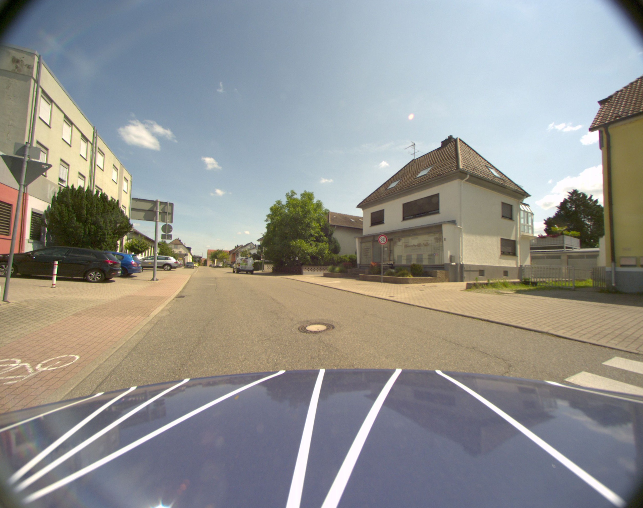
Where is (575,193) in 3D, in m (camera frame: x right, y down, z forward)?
(63.62, -15.72, 56.78)

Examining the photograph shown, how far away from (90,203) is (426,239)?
22369 mm

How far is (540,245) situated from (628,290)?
25.3 metres

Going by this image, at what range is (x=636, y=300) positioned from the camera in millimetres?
7997

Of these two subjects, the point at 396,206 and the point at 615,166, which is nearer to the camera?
the point at 615,166

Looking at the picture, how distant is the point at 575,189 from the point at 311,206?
7435cm

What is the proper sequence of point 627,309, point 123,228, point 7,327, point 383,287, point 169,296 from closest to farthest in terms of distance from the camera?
1. point 7,327
2. point 627,309
3. point 169,296
4. point 383,287
5. point 123,228

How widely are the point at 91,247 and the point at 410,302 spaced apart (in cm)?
1835

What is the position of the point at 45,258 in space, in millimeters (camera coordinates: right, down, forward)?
(-11537, 96, 9385)

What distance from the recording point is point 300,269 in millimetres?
24978

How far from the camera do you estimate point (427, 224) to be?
677 inches

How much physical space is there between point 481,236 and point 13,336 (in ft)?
69.9

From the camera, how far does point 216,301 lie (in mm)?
8693

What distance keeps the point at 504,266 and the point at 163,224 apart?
959 inches

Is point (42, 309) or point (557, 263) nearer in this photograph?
point (42, 309)

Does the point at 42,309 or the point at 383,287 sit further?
the point at 383,287

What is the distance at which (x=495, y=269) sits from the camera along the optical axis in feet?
56.0

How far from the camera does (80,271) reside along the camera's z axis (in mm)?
9805

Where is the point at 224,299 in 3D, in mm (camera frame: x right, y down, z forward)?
(-3981, 1724, 9186)

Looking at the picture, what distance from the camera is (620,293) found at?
30.1 ft

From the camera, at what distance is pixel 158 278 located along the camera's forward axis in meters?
15.2

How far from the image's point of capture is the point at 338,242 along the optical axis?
28.6m

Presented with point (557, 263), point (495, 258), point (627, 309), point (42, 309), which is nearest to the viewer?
point (42, 309)
